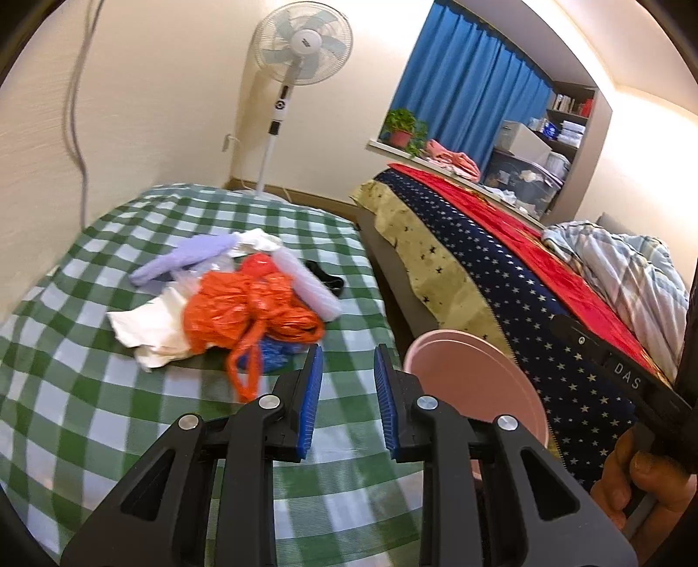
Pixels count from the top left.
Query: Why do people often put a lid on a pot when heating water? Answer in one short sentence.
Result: A lid traps heat so the water boils faster.
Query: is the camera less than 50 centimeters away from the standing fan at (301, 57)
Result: no
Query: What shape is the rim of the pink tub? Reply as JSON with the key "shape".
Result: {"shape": "round"}
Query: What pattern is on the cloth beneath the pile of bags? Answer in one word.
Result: Checkered
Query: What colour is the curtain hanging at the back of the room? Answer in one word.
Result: Blue
